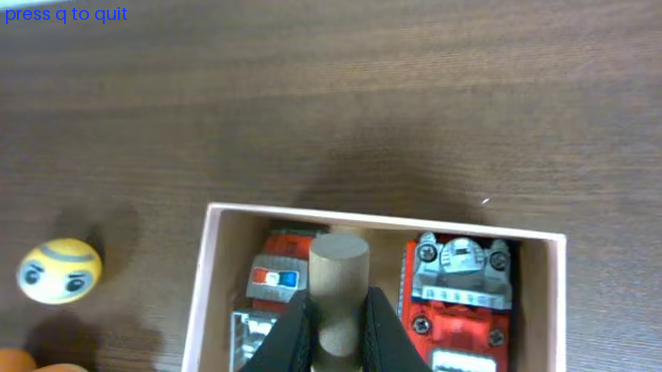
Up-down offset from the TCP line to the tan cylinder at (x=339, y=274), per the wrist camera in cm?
Up 1.8cm

